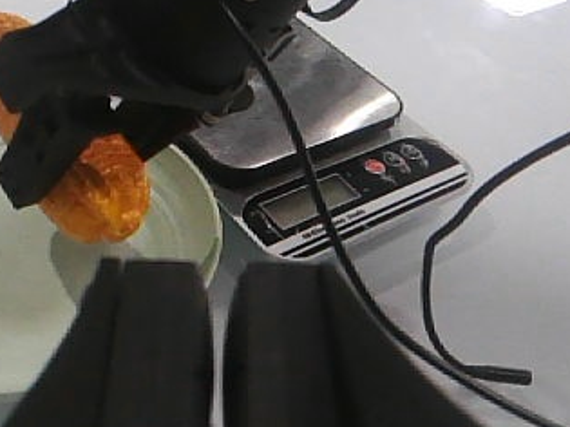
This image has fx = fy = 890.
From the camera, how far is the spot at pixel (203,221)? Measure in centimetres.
~45 cm

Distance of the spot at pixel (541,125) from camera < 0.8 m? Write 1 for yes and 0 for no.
1

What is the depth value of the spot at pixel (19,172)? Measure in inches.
~14 in

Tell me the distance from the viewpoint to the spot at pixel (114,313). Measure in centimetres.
~10 cm

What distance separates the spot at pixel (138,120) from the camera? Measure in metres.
~0.36 m

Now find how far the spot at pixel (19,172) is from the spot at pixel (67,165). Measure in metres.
~0.02 m

